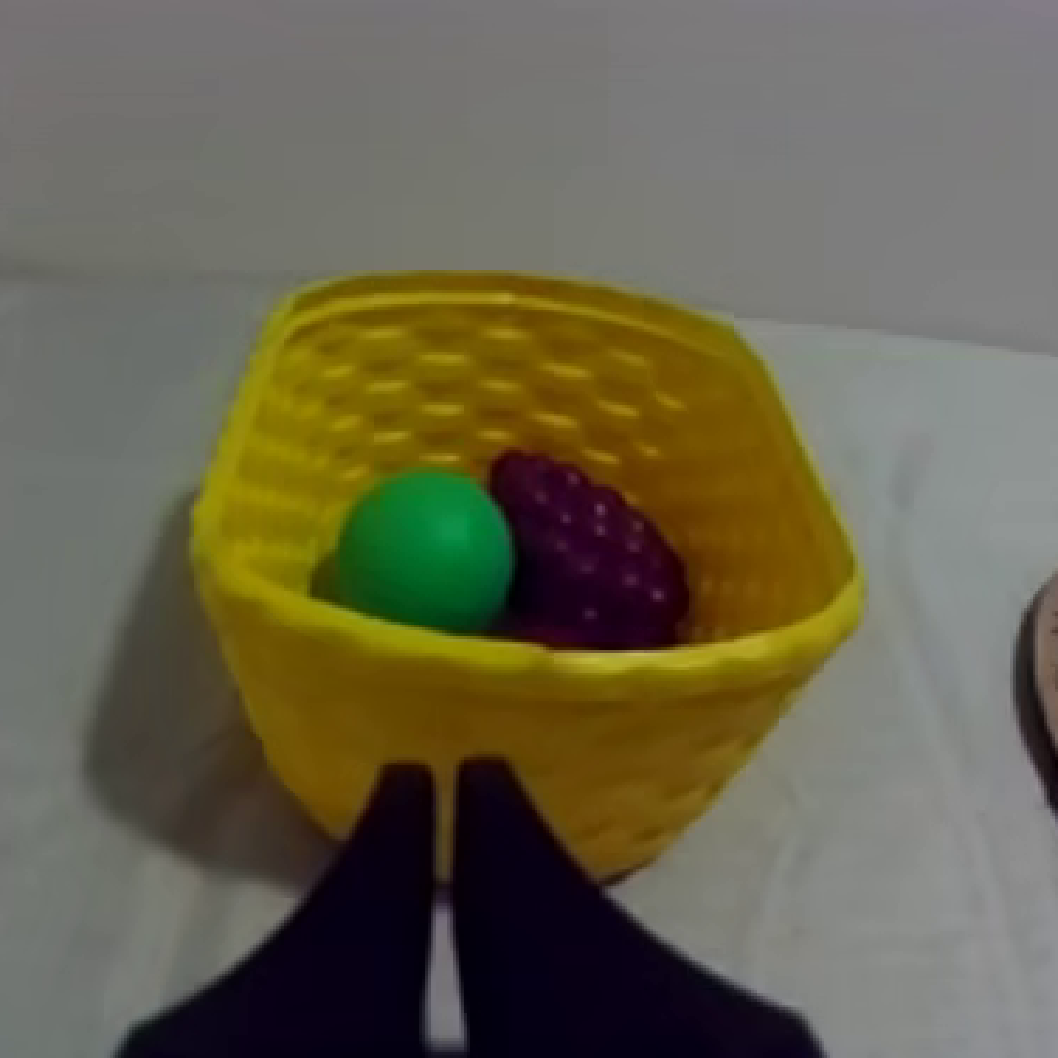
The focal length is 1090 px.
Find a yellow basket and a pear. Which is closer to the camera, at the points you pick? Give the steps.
Yellow basket: pixel (600, 738), depth ≈ 25.6 cm
Pear: pixel (420, 544), depth ≈ 35.6 cm
Compare the depths: 25.6 < 35.6
Closer: yellow basket
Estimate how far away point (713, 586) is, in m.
0.379
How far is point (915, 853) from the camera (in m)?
0.323
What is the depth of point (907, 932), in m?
0.298
